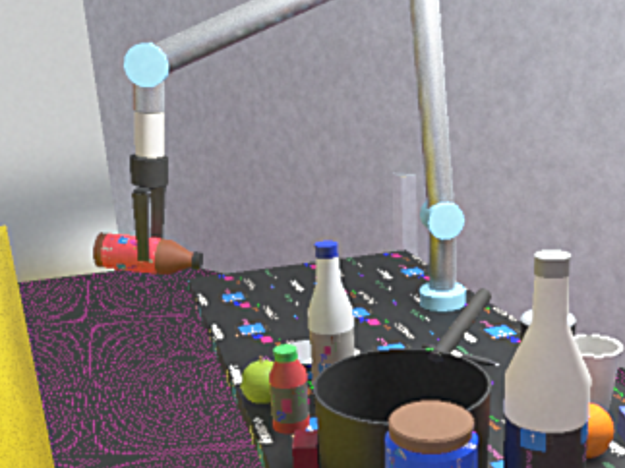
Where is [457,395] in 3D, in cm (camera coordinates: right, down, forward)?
(17.8, 19.8, 90.7)

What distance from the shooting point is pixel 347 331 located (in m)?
1.00

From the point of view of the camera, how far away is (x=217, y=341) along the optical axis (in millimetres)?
1311

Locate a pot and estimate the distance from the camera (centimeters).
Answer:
[386, 391], 94.4 centimeters

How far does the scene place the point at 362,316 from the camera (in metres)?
1.39

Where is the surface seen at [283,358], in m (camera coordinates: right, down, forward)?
(-0.037, 0.159, 0.957)

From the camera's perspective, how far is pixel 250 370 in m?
1.05

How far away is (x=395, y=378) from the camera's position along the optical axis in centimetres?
94.1

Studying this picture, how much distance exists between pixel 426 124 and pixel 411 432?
2.492ft

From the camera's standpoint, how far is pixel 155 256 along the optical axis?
1310 mm

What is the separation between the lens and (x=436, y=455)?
64.5 centimetres

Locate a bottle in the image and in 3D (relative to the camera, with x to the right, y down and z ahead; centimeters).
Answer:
(329, 312), at (2.3, 10.3, 99.0)

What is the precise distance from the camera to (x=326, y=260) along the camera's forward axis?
987mm
